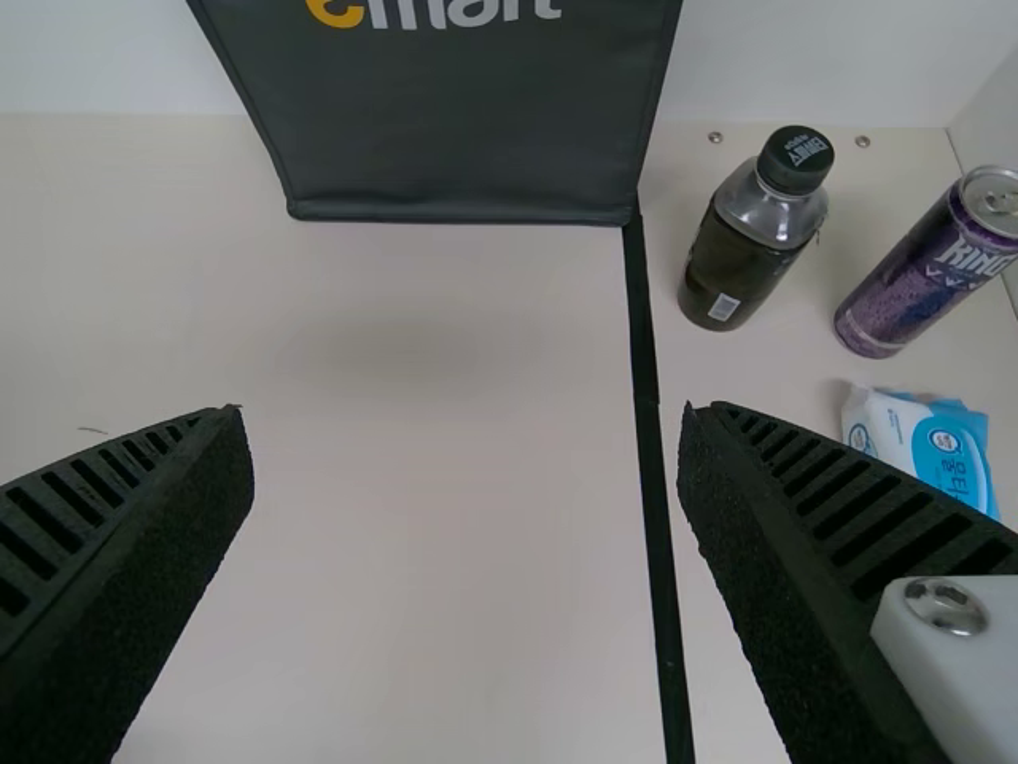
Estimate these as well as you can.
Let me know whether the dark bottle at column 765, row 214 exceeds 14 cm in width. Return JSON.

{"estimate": false}

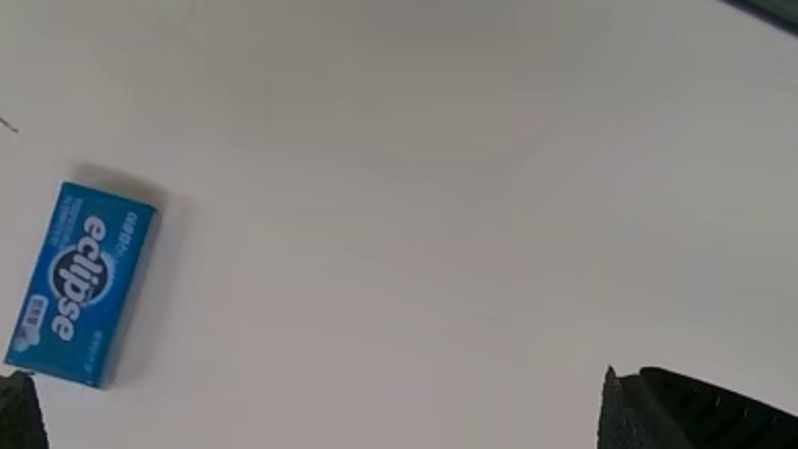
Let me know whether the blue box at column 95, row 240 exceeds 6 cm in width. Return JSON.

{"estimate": false}

